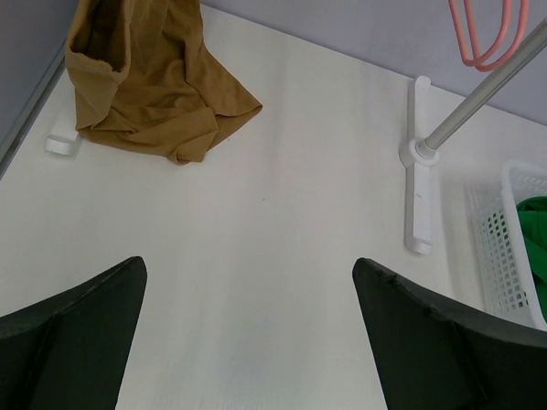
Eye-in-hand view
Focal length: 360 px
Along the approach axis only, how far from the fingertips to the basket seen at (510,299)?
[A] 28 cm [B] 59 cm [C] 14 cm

[C] 14 cm

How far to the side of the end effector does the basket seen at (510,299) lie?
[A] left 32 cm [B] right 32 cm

[B] right 32 cm

